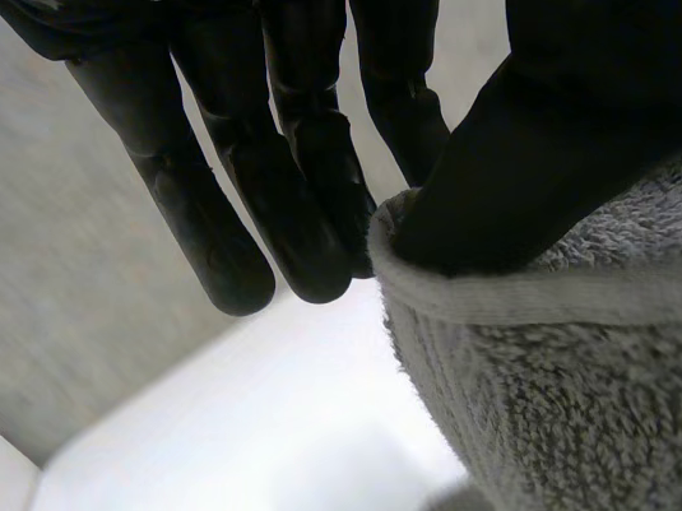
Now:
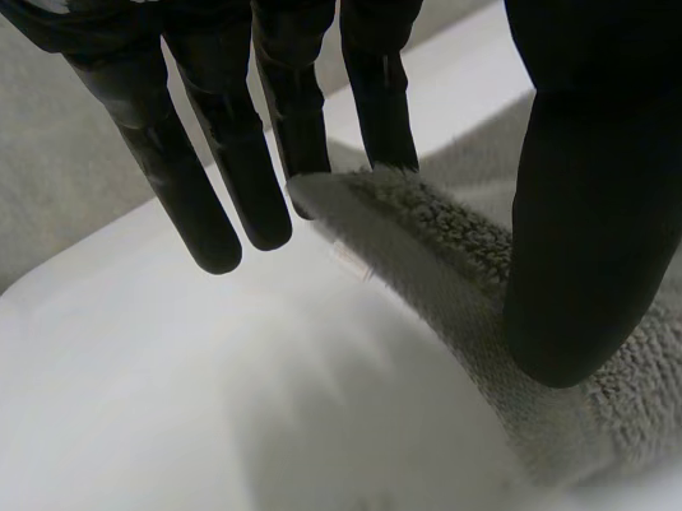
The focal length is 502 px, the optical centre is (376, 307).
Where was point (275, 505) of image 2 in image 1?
out of view
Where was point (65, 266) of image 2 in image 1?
[99, 442]
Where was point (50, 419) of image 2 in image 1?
out of view
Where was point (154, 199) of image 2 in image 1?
[176, 371]
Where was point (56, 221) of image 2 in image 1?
[91, 397]
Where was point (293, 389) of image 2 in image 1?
out of view
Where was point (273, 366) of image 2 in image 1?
out of view
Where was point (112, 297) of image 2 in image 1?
[145, 483]
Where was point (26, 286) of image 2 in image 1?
[64, 461]
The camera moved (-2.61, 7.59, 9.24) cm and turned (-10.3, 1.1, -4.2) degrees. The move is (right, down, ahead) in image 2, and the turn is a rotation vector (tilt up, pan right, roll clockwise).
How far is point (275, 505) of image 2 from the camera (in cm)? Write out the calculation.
In image 1: out of view, so can't triangulate
Depth by eye ≈ 19.7 cm
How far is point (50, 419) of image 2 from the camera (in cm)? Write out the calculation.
In image 1: out of view, so can't triangulate
Depth by eye ≈ 31.3 cm
